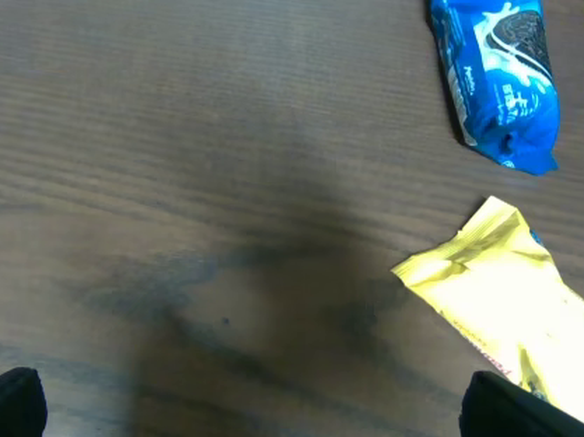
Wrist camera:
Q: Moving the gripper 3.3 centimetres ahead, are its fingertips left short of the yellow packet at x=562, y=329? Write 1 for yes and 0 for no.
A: 1
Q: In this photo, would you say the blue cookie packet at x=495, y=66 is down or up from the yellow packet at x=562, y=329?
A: Up
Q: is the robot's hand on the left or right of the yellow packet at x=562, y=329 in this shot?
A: Left
